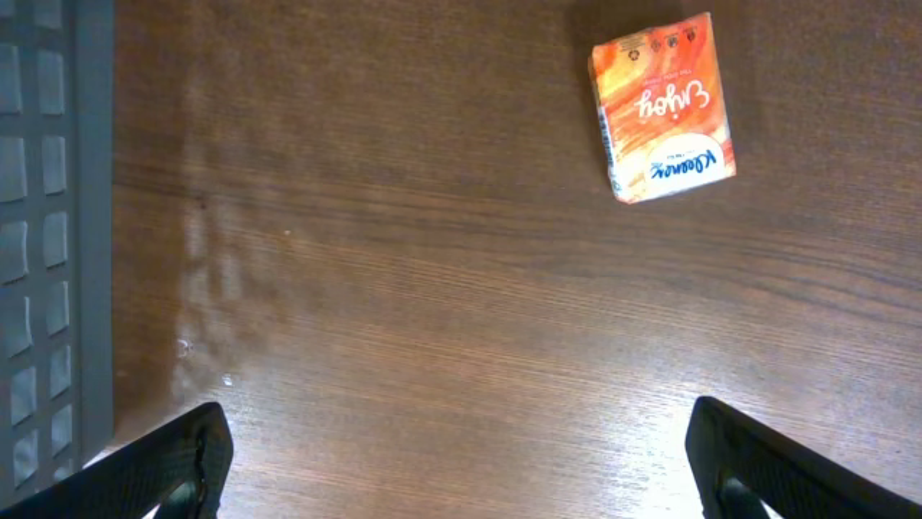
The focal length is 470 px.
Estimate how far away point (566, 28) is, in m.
0.235
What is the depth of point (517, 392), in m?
0.287
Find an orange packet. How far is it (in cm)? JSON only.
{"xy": [663, 107], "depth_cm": 21.4}
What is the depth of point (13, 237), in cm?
20.1
